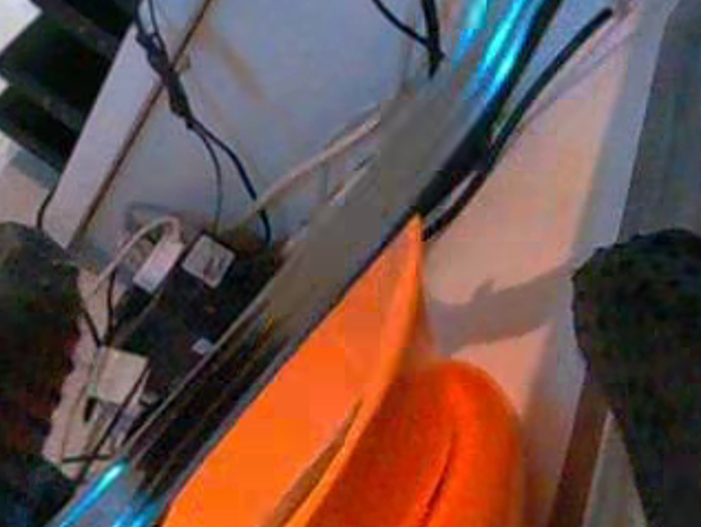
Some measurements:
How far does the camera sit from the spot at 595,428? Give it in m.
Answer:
Maybe 0.274 meters.
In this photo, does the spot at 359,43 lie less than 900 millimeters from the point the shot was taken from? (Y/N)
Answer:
Y
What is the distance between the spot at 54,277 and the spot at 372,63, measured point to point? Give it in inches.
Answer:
Around 19.3 inches, point to point.
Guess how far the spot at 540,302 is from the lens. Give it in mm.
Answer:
The depth is 360 millimeters.
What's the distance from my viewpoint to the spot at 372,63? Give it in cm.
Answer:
It's 55.9 centimeters away.
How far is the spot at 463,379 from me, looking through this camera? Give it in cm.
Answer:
Depth: 32.7 centimeters.
